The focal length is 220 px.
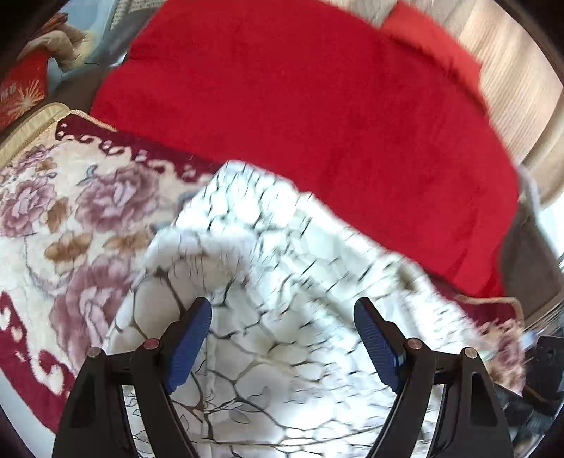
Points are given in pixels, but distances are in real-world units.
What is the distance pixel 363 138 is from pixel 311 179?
0.14m

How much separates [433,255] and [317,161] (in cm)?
34.2

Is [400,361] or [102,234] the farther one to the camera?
[102,234]

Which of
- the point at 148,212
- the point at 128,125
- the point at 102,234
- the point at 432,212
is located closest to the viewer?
the point at 102,234

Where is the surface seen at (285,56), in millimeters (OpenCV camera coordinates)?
(10, -386, 325)

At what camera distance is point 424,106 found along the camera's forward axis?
34.6 cm

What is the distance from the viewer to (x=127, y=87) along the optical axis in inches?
11.92

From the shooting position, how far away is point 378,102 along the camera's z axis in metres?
0.35

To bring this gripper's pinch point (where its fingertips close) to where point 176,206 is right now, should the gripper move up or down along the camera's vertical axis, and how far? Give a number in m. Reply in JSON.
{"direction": "up", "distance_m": 0.080}

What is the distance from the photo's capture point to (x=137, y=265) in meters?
0.18

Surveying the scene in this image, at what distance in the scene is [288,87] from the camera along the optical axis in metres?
0.34

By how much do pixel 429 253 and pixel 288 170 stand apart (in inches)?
14.39

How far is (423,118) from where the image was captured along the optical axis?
1.167 feet

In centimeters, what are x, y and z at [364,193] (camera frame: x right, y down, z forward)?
(16.1, -9.4, 38.9)

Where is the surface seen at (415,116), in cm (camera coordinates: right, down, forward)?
(30.3, -28.5, 35.6)

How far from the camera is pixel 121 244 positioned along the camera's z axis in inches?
7.45

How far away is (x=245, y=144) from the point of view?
357 mm

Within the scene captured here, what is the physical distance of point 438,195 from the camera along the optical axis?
1.291ft

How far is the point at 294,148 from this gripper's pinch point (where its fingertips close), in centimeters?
31.3

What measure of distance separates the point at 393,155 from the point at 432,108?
0.19m

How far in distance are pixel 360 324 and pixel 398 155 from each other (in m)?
0.41

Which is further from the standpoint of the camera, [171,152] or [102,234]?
[171,152]

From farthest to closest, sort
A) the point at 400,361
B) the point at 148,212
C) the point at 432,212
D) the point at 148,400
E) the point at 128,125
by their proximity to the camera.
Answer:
the point at 432,212
the point at 128,125
the point at 148,212
the point at 400,361
the point at 148,400

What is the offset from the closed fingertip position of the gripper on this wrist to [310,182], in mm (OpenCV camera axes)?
(53, -142, 249)

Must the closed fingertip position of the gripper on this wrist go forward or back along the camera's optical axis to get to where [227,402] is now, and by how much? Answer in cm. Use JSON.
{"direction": "back", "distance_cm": 2.0}

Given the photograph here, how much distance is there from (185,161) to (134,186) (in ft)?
0.35

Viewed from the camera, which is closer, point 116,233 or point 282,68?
point 116,233
